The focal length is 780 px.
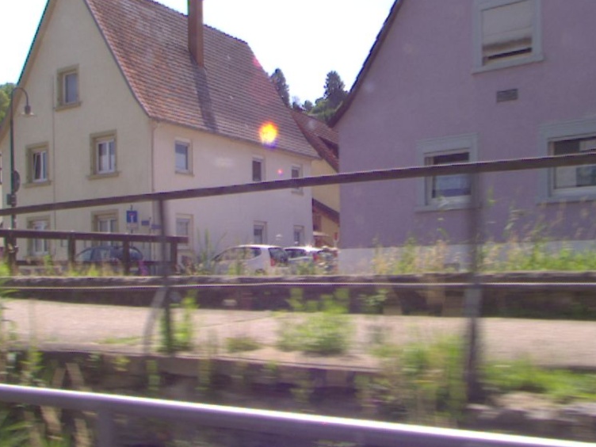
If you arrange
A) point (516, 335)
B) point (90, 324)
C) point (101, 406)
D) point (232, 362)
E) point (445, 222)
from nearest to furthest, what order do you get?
1. point (232, 362)
2. point (101, 406)
3. point (516, 335)
4. point (90, 324)
5. point (445, 222)

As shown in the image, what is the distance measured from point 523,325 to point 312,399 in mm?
2661

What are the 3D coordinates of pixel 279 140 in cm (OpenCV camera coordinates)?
(-86, -355, 3538)

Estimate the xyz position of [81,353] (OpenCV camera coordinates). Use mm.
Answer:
(-1384, 803, 4915)

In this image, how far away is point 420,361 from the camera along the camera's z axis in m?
3.94

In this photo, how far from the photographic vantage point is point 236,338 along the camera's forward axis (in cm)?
533

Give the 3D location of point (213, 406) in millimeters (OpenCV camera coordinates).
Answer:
(-475, 993, 4314)

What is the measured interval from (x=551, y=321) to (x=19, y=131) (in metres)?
29.3

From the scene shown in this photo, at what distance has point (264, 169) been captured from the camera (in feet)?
112

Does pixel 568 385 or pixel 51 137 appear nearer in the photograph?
pixel 568 385

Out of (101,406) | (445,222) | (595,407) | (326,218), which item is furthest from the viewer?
(326,218)

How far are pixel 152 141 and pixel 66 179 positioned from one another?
14.9ft

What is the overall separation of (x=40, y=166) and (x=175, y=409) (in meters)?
29.0

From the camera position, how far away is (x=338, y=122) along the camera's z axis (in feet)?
64.5

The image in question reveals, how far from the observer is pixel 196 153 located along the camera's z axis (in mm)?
29964

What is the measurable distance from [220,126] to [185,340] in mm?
27037

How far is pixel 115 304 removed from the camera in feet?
30.5

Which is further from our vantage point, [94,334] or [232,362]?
[94,334]

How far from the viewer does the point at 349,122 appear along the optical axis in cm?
1950

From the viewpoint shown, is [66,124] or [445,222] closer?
[445,222]

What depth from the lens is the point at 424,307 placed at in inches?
276

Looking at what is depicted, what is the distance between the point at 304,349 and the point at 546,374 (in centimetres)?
144

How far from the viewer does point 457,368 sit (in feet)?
11.7
